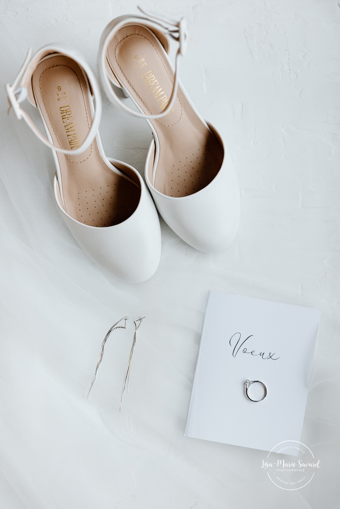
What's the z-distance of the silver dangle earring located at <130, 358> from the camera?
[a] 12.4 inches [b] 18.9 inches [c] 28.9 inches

b

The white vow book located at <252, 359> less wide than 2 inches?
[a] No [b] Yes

a

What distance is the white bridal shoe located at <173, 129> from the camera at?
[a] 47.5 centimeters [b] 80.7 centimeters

a

